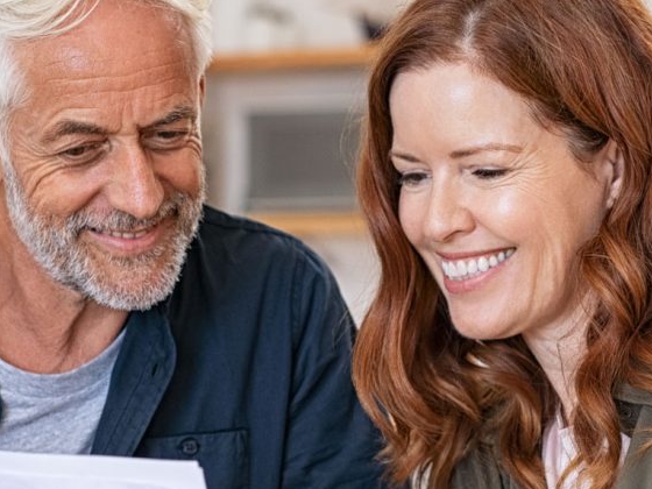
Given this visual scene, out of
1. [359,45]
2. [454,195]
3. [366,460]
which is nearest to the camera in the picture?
[454,195]

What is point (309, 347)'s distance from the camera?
1844mm

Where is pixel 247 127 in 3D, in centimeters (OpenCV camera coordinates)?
(-23, -34, 445)

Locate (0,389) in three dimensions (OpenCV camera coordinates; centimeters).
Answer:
(-37, 17, 174)

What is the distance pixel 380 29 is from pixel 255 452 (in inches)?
96.5

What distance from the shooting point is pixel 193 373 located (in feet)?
5.96

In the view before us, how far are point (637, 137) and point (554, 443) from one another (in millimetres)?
380

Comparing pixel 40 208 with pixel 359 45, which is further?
pixel 359 45

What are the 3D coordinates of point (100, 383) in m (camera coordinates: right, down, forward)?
(-0.27, 0.16, 1.78)

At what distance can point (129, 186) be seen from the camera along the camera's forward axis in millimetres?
1628

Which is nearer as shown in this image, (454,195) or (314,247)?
(454,195)

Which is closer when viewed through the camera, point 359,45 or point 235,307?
point 235,307

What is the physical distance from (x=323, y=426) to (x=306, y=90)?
272 centimetres

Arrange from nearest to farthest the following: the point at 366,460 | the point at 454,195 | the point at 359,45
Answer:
the point at 454,195 → the point at 366,460 → the point at 359,45

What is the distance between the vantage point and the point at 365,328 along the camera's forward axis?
175 cm

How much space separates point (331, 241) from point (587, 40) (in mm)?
2990

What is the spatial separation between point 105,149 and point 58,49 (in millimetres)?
118

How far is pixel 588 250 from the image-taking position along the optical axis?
1.54 meters

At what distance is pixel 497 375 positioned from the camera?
171 cm

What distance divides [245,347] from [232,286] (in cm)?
9

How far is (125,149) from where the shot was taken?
164 centimetres

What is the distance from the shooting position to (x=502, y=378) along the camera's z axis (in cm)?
170

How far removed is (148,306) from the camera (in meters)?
1.70
